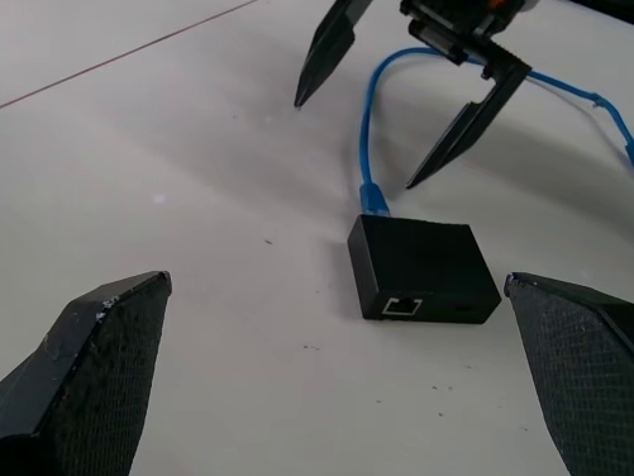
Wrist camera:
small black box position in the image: x=420, y=270
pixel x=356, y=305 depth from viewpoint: 8 inches
